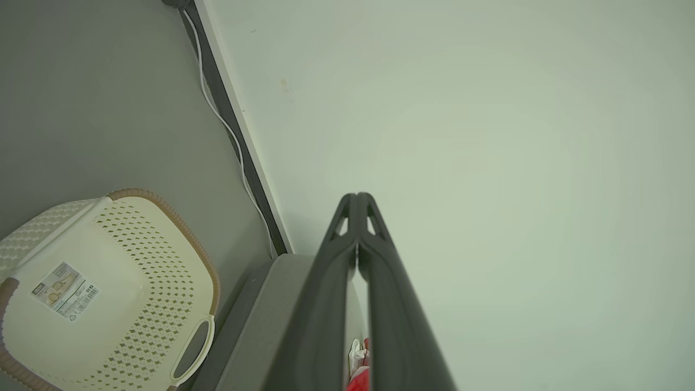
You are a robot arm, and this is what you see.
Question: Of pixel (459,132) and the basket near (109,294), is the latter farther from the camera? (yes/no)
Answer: No.

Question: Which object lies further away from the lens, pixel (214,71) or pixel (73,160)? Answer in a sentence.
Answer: Pixel (214,71) is farther.

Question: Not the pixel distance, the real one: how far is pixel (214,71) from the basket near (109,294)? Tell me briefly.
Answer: Straight line: 44.7 centimetres.

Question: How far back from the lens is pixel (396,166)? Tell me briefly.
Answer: Approximately 63.4 centimetres.

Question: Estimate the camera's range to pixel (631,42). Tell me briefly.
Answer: 39.9 centimetres.

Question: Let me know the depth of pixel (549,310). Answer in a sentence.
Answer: The camera is 84.0 centimetres from pixel (549,310).

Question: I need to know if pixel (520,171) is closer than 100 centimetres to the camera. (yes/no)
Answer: Yes.

